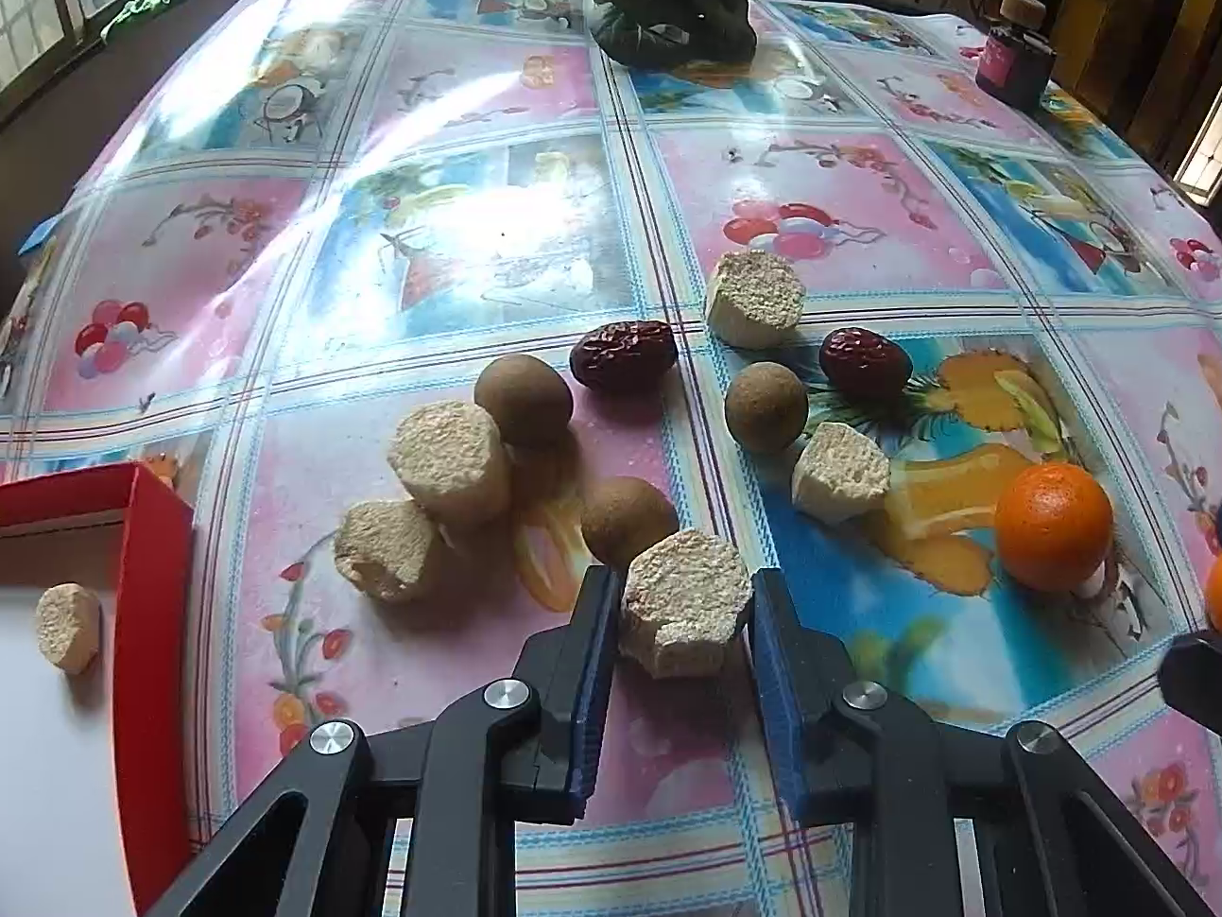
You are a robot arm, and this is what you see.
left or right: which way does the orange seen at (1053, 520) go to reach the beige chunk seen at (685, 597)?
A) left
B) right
A

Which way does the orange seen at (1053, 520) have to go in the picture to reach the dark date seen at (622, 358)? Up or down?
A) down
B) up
B

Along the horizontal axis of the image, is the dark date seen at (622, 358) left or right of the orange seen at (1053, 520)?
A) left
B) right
A

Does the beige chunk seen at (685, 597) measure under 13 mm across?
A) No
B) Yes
A

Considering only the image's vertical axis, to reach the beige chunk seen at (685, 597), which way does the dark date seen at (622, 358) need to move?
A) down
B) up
A

